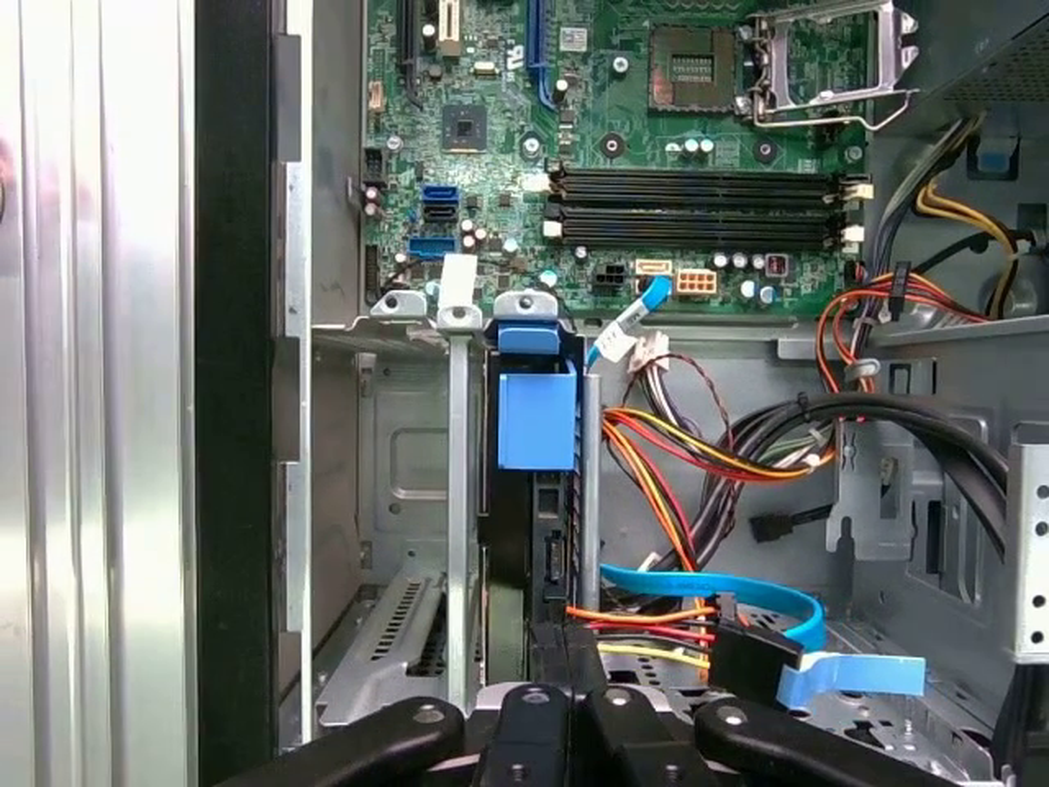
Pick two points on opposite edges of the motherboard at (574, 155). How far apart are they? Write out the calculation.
Physical size ≈ 24.2 cm
Edge pixels: (365, 153), (865, 160)
Size in pixels = √((865 - 365)² + (160 - 153)²) = 500 px
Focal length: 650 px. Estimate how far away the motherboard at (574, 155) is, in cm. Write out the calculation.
Distance = focal length × physical size / size in pixels = 650 × 24.2 / 500 = 31.5 cm
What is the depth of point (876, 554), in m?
0.28
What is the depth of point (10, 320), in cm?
32.9
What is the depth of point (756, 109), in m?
0.31
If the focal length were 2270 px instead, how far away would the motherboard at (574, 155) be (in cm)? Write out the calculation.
Distance = focal length × physical size / size in pixels = 2270 × 24.2 / 500 = 109.9 cm
